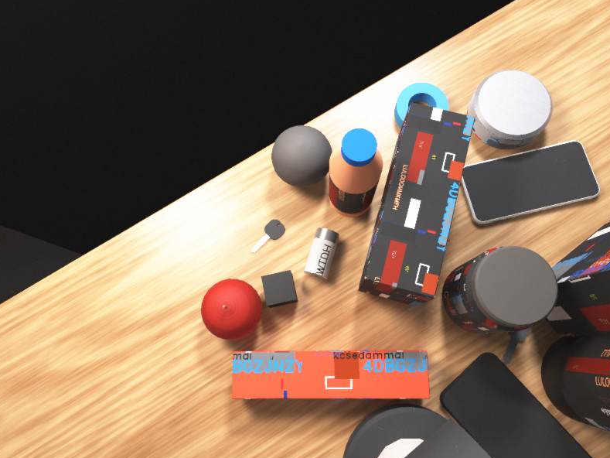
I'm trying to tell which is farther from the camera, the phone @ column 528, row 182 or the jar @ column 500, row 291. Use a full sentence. As for the phone @ column 528, row 182 and the jar @ column 500, row 291, the farther away is the phone.
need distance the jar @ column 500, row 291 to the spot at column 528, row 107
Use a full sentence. The spot at column 528, row 107 lies at a distance from the jar @ column 500, row 291 of about 23.4 centimetres.
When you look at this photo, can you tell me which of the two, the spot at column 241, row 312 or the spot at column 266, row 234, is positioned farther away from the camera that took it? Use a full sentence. Of the spot at column 241, row 312 and the spot at column 266, row 234, the more remote from the camera is the spot at column 266, row 234.
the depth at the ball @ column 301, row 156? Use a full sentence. The range from the camera to the ball @ column 301, row 156 is 48.7 centimetres.
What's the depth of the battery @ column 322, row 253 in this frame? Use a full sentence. From where the picture was taken, the battery @ column 322, row 253 is about 50.2 centimetres away.
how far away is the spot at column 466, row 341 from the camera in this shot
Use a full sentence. In camera coordinates, the spot at column 466, row 341 has a depth of 50.0 centimetres.
